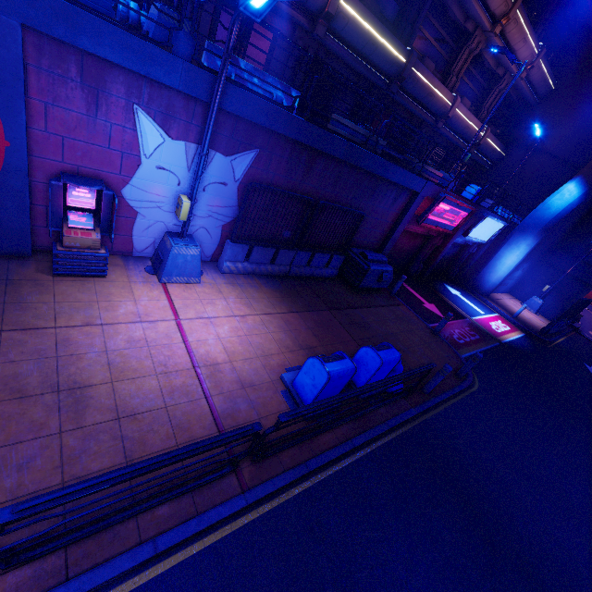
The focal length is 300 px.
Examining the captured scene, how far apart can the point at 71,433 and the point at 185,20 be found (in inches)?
306

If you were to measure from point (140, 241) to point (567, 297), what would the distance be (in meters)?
27.8

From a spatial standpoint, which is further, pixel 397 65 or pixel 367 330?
pixel 397 65

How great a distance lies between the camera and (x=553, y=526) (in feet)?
22.0

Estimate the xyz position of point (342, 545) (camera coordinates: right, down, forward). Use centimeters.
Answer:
(73, 390, 463)

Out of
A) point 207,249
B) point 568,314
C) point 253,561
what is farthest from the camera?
point 568,314

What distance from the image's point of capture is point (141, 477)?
13.4 ft

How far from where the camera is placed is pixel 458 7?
48.1 feet

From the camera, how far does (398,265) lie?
16953 mm

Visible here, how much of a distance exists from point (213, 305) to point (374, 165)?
6.97 m

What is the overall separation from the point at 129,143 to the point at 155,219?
183 centimetres

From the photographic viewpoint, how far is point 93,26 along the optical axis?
189 inches

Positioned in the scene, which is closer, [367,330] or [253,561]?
[253,561]

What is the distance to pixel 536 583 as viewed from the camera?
5.45m

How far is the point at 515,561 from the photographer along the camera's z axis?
5.63m

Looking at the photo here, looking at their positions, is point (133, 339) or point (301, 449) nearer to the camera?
point (301, 449)

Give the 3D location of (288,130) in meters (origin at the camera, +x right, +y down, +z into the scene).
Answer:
(-0.20, -4.23, 7.59)

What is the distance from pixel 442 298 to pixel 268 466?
14.9 meters

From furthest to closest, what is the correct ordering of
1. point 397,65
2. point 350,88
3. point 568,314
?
point 568,314, point 350,88, point 397,65

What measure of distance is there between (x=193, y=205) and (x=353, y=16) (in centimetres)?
1071

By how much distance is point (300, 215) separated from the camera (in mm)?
10016

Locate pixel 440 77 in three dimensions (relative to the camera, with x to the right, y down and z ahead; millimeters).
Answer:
(8161, -12333, 16688)

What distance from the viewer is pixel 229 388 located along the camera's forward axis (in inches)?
230
